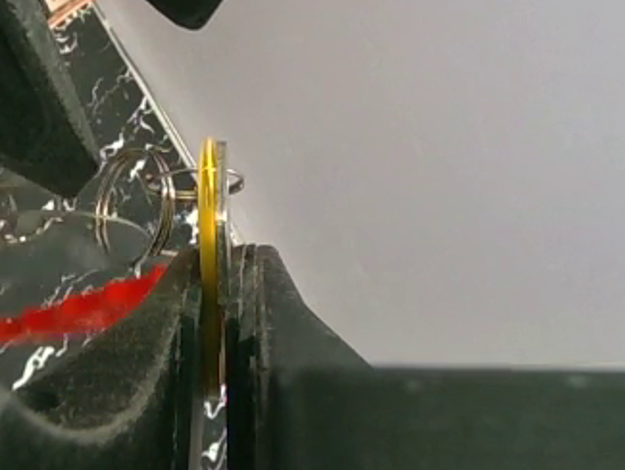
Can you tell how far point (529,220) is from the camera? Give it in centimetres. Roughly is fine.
78cm
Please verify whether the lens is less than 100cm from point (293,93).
Yes
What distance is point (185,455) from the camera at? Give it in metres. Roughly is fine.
0.10m
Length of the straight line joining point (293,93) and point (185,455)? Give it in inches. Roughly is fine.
28in
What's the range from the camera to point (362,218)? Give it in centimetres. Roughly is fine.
84cm
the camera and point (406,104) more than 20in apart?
Yes
